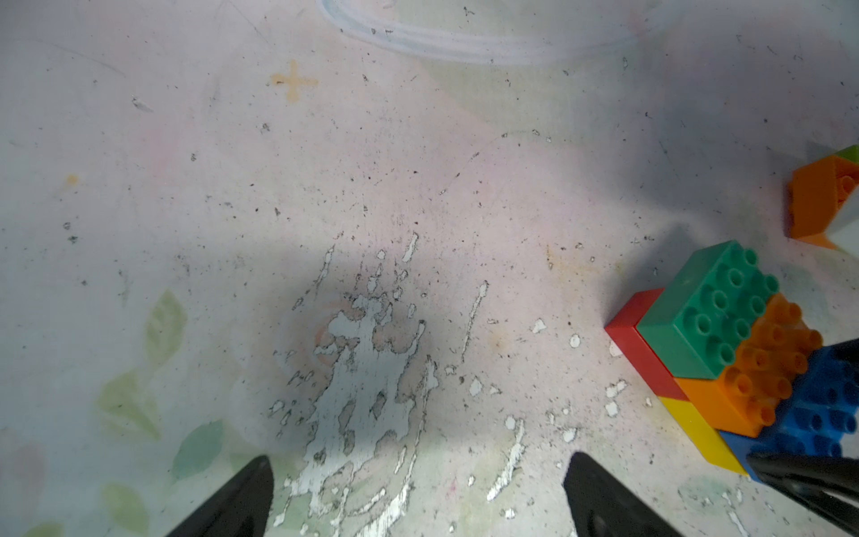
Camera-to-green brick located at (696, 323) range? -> about 13.3 cm
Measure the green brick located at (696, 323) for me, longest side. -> about 6.7 cm
